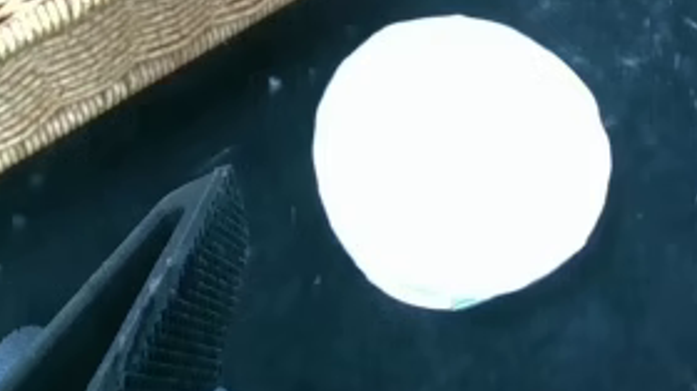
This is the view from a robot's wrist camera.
1. Range to the surface at (165, 68)?
315 mm
2. I'd like the distance from the camera to the surface at (93, 58).
281 mm
3. How much distance separates the camera from the surface at (294, 237)?
300 mm
4. Tell me if the surface at (182, 272) is nearer to the camera than 200 mm.
yes
5. depth of the surface at (456, 287)
265 mm
6. Which is farther from the spot the photo was taken from, the surface at (168, 73) or the surface at (329, 183)?
the surface at (168, 73)
7. Give the 3D distance separating the surface at (329, 183) and the surface at (93, 58).
88 mm
